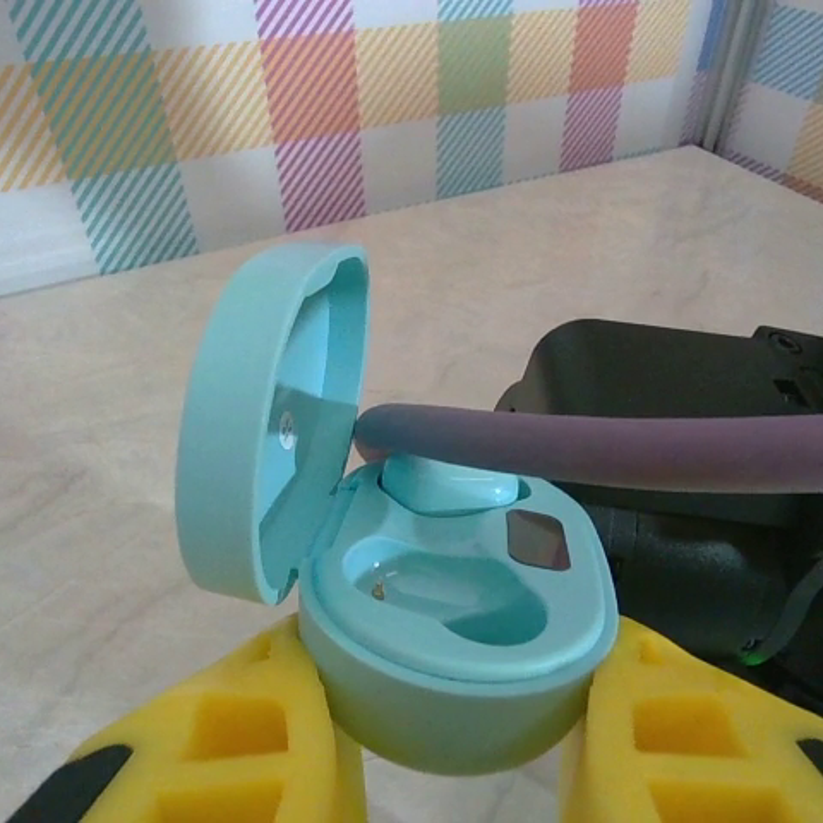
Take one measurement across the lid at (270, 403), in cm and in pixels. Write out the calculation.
Real size ≈ 4.0 cm
Endpoints: (236, 595), (300, 244)
Size in the image = √((300 − 236)² + (595 − 244)²) = 357 px
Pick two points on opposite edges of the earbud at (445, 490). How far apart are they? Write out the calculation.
Real size ≈ 2.0 cm
Endpoints: (380, 478), (511, 503)
Size in the image = √((511 − 380)² + (503 − 478)²) = 133 px
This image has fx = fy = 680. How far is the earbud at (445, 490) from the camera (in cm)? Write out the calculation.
Distance = focal length × real size ÷ size in the image = 680 × 2.0 ÷ 133 = 10.2 cm
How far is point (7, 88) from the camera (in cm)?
49.0
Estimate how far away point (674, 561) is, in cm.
12.6
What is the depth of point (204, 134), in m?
0.58
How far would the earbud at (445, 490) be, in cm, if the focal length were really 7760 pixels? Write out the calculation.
Distance = focal length × real size ÷ size in the image = 7760 × 2.0 ÷ 133 = 116.7 cm
